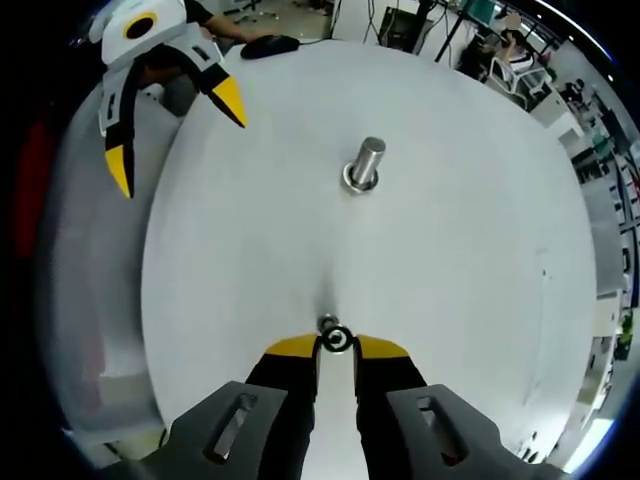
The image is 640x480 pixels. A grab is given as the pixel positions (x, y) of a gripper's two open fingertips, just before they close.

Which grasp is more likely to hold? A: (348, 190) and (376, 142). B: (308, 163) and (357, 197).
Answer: A

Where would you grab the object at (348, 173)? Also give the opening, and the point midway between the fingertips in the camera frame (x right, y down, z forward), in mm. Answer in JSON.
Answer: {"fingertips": [[343, 158], [385, 177]], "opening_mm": 40, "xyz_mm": [34, -68, 178]}

